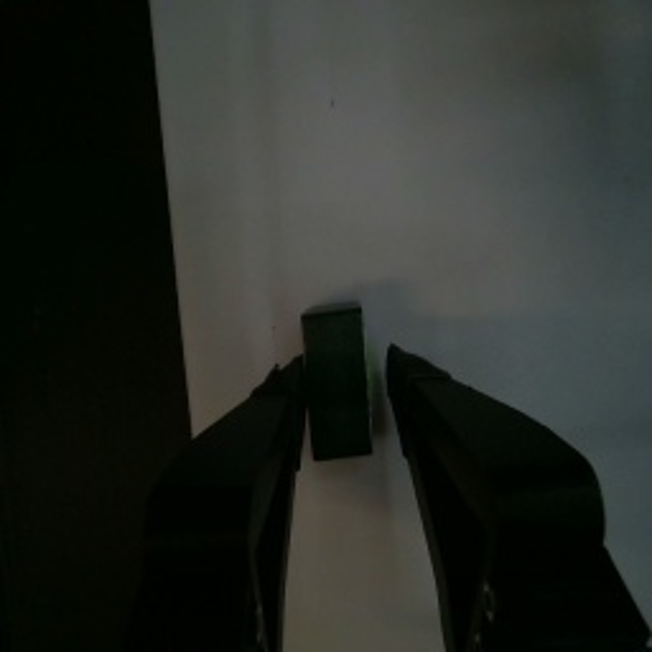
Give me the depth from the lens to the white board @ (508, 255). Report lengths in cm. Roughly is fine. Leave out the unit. 16
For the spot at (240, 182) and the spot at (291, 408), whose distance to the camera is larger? spot at (240, 182)
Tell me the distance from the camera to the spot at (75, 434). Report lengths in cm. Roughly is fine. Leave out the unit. 17
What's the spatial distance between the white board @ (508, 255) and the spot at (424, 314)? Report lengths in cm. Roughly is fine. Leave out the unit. 4
